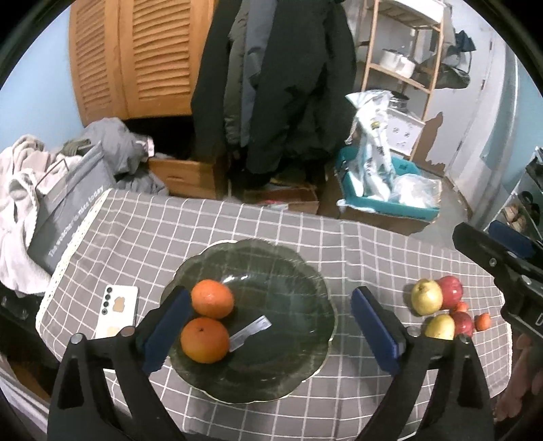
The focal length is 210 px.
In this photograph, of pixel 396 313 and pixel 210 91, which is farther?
pixel 210 91

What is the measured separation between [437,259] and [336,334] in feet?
1.081

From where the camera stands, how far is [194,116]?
535 mm

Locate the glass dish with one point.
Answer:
[292, 271]

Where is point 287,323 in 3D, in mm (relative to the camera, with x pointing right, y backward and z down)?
(26, -288, 142)

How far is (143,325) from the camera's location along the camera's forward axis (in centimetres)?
6.8

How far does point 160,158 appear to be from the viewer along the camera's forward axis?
2.556 ft

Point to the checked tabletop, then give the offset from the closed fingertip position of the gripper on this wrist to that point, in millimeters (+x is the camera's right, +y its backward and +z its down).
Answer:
(238,224), offset (-60, -258, -44)

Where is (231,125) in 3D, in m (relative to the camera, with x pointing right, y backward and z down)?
(-0.111, -0.538, -0.298)

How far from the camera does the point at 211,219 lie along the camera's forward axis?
0.391 m

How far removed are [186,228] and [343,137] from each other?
504 millimetres

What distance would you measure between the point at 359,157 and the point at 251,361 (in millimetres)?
586

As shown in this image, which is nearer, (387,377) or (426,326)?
(387,377)

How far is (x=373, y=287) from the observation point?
1.054 ft

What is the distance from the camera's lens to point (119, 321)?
9.69 inches

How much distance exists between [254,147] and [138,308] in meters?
0.471

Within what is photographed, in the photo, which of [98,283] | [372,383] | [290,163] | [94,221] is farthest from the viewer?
[290,163]

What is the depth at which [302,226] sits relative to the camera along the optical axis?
15.40 inches

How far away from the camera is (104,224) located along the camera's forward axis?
0.358 m
